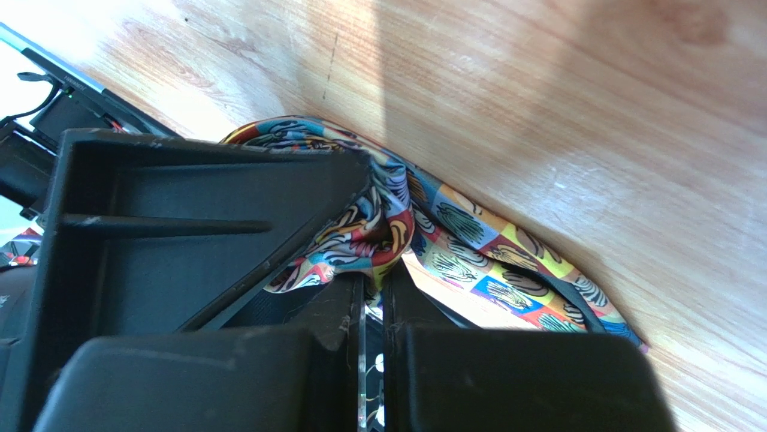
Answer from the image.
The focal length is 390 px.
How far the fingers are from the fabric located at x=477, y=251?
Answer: 41 mm
